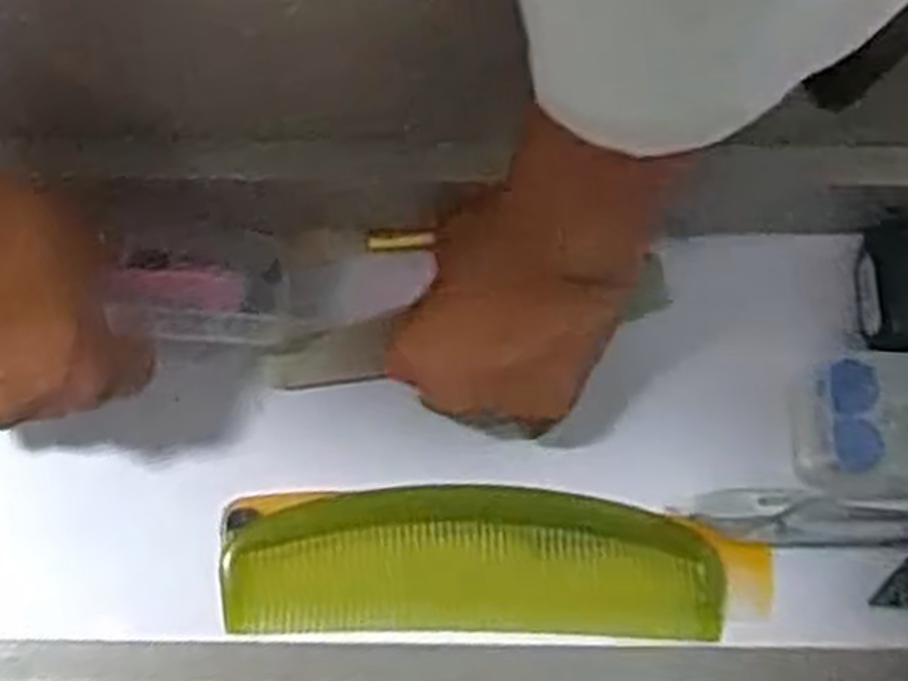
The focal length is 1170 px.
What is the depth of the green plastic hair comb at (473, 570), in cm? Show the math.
Edge pixels: (221, 557), (722, 563)
Real size ≈ 20.1 cm
Size in the image = √((722 - 221)² + (563 - 557)²) = 501 px
Distance = focal length × real size / size in the image = 1170 × 20.1 / 501 = 46.9 cm
